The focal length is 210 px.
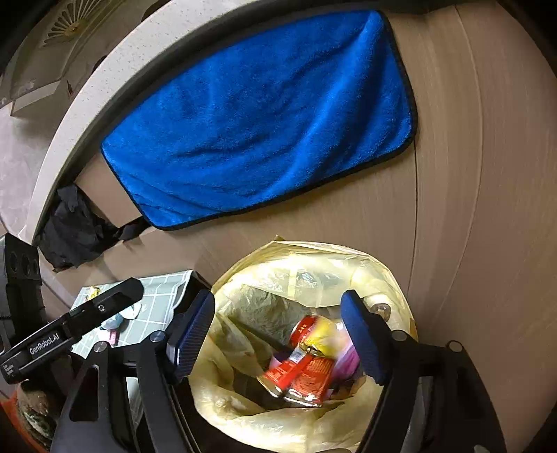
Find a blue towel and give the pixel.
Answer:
(265, 118)

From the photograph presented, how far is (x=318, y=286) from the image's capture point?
254 mm

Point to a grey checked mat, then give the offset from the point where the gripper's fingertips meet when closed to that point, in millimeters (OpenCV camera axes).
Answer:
(157,296), offset (-205, 66, 183)

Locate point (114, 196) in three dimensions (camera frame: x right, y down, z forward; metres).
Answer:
(-0.256, -0.062, 0.261)

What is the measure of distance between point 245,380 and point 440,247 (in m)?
0.331

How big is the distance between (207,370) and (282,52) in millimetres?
317

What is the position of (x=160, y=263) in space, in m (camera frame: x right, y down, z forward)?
(-0.215, 0.051, 0.349)

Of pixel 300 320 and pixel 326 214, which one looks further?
pixel 300 320

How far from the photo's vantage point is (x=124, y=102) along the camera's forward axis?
0.165 m

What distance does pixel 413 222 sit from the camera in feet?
0.789

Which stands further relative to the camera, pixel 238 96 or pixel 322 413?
pixel 238 96

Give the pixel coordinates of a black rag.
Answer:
[73,227]

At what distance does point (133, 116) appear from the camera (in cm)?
17.5

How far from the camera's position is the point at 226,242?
0.960 feet

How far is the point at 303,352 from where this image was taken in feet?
0.793

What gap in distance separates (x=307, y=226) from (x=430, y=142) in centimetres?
18.1

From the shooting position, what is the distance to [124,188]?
234 mm

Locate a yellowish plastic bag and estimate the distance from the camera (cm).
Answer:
(313,272), 25.1 cm

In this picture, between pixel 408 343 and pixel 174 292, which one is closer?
pixel 408 343

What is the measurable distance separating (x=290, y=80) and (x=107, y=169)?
0.901 feet

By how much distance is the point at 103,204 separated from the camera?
0.897ft
